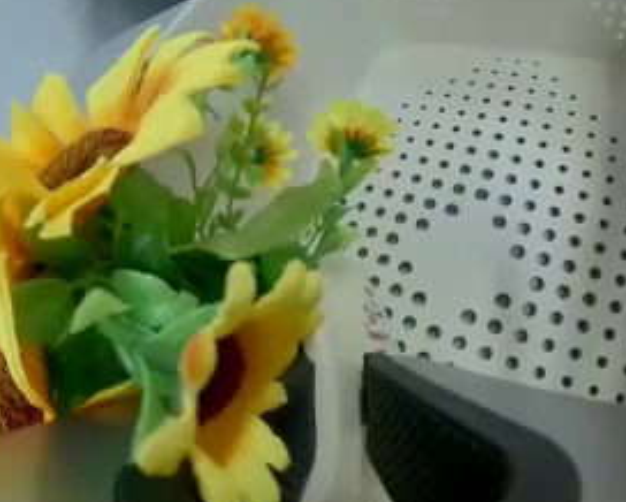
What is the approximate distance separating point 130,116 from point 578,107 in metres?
0.240

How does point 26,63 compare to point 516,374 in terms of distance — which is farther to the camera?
point 26,63

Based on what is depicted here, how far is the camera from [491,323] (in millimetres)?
165

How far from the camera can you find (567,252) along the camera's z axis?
15.5 cm

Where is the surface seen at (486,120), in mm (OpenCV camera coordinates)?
(111, -81, 194)

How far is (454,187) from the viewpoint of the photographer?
19.3 centimetres

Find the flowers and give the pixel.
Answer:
(67, 284)

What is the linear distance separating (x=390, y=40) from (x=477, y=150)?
122 millimetres

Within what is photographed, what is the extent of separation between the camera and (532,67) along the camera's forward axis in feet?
0.619

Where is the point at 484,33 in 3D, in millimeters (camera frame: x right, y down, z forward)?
(122, -152, 198)

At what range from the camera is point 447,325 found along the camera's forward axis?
0.172 metres

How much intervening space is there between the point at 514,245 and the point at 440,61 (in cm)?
15.0

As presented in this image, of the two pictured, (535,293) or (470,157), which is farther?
(470,157)

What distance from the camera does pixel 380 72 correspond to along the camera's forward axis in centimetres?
24.3

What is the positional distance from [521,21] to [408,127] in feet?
0.357

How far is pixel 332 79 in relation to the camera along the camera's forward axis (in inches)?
8.88

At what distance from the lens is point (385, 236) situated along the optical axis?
20.3 centimetres
